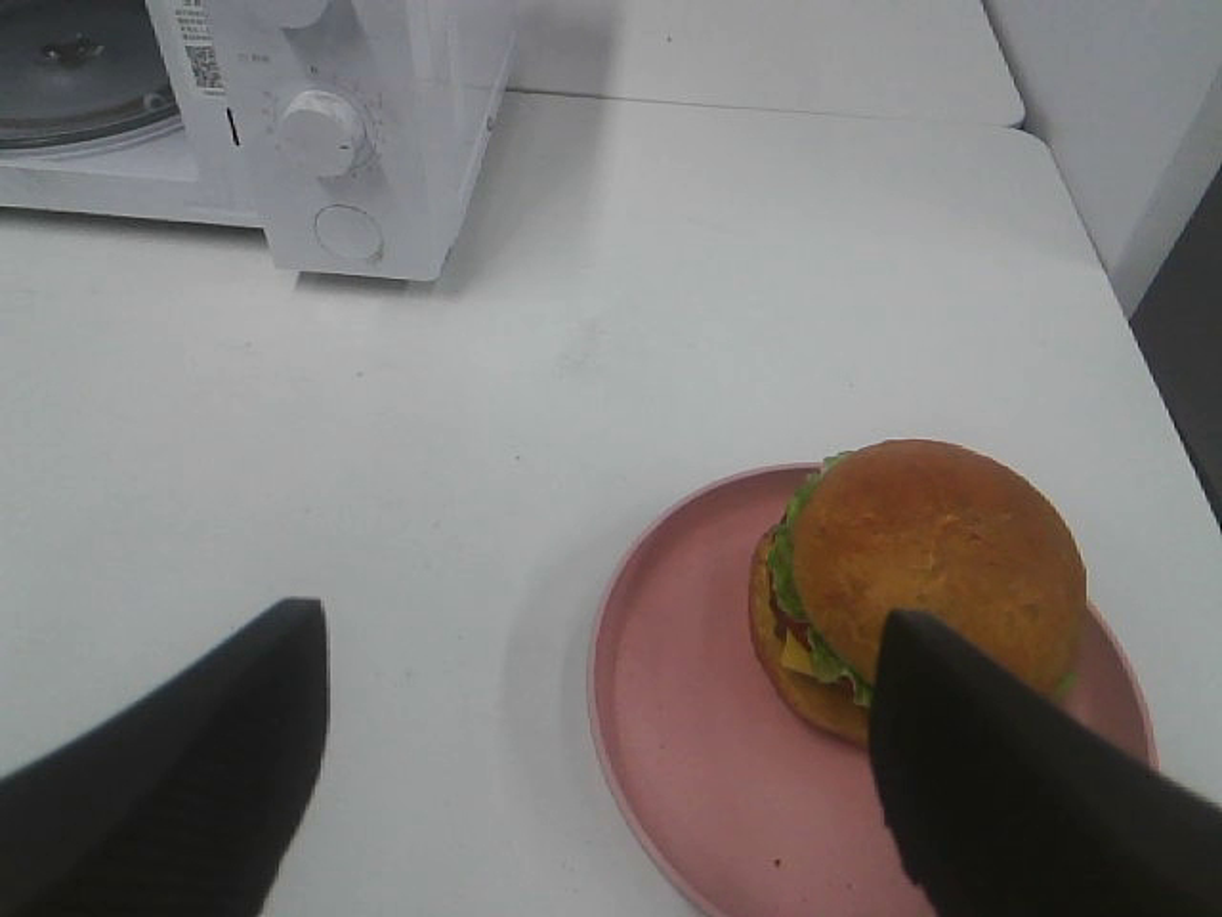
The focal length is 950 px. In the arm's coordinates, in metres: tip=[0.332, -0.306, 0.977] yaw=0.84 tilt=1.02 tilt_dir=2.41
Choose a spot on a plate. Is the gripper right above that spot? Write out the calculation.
Plate: pixel (669, 669)
Spot straight below the gripper: below the picture
Error right in the picture ~ 0.033 m
Error up in the picture ~ 0.104 m
Picture right, in the arm's axes = (cos(yaw), sin(yaw)) = (cos(0.84), sin(0.84)) = (0.667, 0.745)
Picture up, in the arm's axes = (-sin(yaw), cos(yaw)) = (-0.745, 0.667)
Move = error right * picture right + error up * picture up = 0.033 * (0.667, 0.745) + 0.104 * (-0.745, 0.667) = (-0.055, 0.094) m
Goal = tip + move = (0.332, -0.306) + (-0.055, 0.094) = (0.277, -0.212) m
Length of the move = sqrt((-0.055)**2 + 0.094**2) = 0.109 m
Lined up (within 0.02 m)? 0.109 >= 0.02, so no
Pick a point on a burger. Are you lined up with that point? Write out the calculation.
Burger: pixel (927, 585)
Spot straight below the gripper: below the picture
Error right in the picture ~ 0.107 m
Error up in the picture ~ 0.096 m
Picture right, in the arm's axes = (cos(yaw), sin(yaw)) = (cos(0.84), sin(0.84)) = (0.667, 0.745)
Picture up, in the arm's axes = (-sin(yaw), cos(yaw)) = (-0.745, 0.667)
Move = error right * picture right + error up * picture up = 0.107 * (0.667, 0.745) + 0.096 * (-0.745, 0.667) = (0.000, 0.144) m
Goal = tip + move = (0.332, -0.306) + (0.000, 0.144) = (0.332, -0.162) m
Length of the move = sqrt(0.000**2 + 0.144**2) = 0.144 m
Lined up (within 0.02 m)? 0.144 >= 0.02, so no
